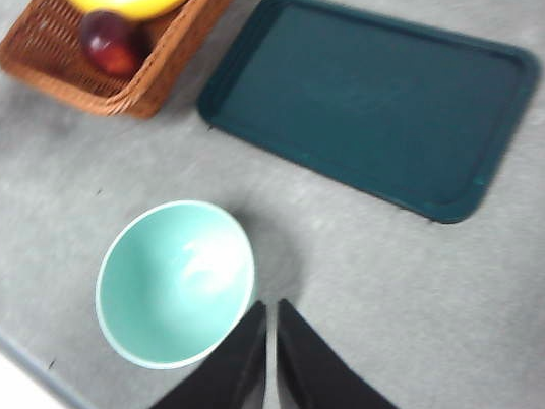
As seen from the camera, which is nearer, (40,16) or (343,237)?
(343,237)

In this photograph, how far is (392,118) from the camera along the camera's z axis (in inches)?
15.08

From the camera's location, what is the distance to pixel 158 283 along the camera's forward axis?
0.370m

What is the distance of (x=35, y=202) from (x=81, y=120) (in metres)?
0.097

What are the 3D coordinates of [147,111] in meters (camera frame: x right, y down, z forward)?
(-0.120, -0.089, 0.440)

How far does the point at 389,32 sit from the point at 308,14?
83 mm

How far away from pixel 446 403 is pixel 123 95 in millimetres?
342

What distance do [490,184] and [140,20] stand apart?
14.57 inches

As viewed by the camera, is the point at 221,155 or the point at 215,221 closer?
the point at 215,221

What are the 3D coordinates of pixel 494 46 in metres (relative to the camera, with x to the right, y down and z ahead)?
(0.182, -0.130, 0.379)

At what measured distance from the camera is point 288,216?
37.9cm

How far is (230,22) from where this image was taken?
47.5 cm

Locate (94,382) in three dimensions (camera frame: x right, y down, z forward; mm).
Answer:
(-143, 143, 369)

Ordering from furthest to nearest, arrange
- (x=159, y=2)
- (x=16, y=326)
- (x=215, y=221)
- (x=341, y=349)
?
1. (x=159, y=2)
2. (x=16, y=326)
3. (x=215, y=221)
4. (x=341, y=349)

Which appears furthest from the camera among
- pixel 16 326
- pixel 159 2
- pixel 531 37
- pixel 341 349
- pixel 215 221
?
pixel 159 2

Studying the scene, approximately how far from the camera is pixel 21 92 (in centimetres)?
51.8

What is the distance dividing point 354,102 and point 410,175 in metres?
0.084

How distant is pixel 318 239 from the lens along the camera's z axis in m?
0.364

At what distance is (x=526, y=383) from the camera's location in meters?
0.293

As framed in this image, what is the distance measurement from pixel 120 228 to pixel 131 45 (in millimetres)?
173

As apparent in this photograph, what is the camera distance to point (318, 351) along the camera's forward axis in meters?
0.092

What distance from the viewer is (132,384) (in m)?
0.361

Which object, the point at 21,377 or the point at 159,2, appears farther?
the point at 159,2
